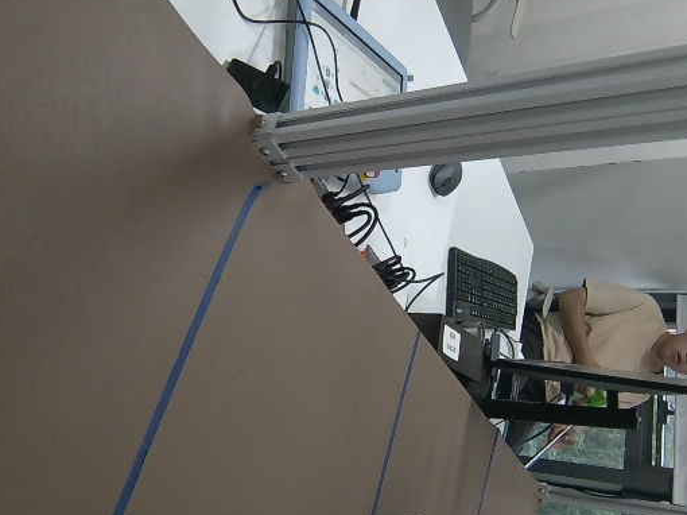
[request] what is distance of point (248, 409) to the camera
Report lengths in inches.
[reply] 22.6in
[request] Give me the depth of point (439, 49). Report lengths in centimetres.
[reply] 125.3cm
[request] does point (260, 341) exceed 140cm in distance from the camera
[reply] No
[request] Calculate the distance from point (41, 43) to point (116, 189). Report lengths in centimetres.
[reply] 10.6cm
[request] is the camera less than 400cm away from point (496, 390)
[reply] Yes
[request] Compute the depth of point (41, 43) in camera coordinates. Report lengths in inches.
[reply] 16.1in
